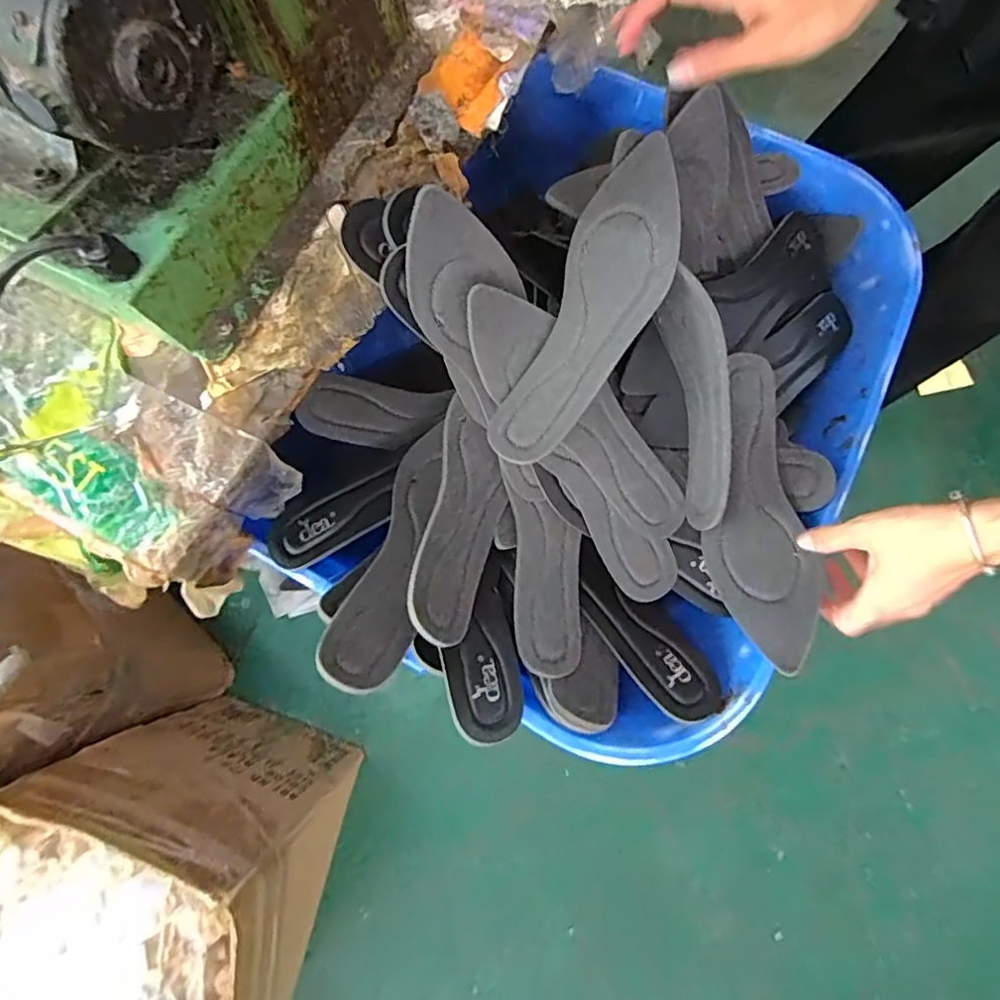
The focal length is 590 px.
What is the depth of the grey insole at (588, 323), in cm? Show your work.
Edge pixels: (663, 134), (523, 463)
Physical span ≈ 26.1 cm
Apparent span = √((663 - 523)² + (463 - 134)²) = 358 px
Depth = focal length × physical span / apparent span = 590 × 26.1 / 358 = 43.0 cm
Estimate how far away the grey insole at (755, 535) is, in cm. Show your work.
Edge pixels: (729, 360), (806, 658)
Physical span ≈ 25.1 cm
Apparent span = √((806 - 729)² + (658 - 360)²) = 308 px
Depth = focal length × physical span / apparent span = 590 × 25.1 / 308 = 48.1 cm
